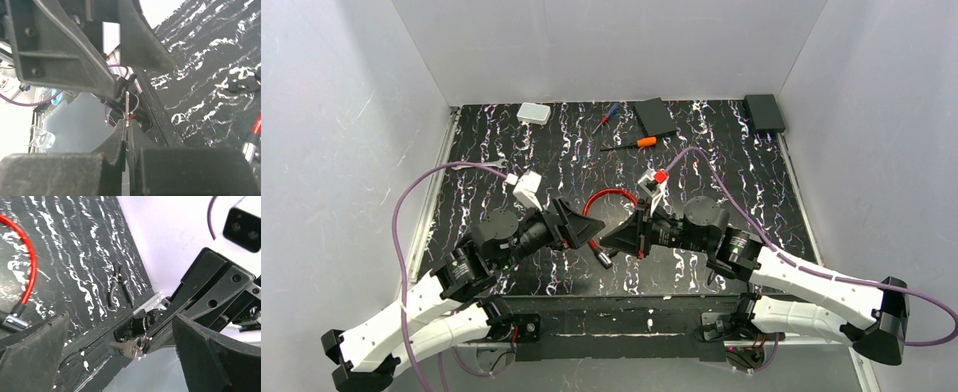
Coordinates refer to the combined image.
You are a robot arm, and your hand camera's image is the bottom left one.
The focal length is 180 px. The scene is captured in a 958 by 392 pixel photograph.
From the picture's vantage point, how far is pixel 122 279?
628 millimetres

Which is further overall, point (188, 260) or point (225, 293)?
point (188, 260)

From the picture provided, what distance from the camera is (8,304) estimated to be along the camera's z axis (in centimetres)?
32.6

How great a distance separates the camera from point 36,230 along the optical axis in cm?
41.2

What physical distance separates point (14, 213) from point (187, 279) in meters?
0.405

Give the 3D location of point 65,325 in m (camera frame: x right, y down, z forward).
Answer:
(-0.054, 0.026, 0.143)

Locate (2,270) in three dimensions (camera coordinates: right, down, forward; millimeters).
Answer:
(-251, -45, 332)

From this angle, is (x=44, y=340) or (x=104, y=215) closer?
(x=44, y=340)

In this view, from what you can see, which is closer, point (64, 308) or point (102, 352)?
point (64, 308)

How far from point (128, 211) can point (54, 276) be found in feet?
1.687

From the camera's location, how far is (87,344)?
1.490 feet

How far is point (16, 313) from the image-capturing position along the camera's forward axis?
32.3 cm

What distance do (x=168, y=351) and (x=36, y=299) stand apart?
59.6 centimetres

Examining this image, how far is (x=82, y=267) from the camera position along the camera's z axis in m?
0.501

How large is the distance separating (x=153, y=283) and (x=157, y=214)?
289 millimetres

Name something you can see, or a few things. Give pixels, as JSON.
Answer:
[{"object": "key", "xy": [128, 348]}]

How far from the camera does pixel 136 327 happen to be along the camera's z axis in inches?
22.93

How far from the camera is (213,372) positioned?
0.279 ft
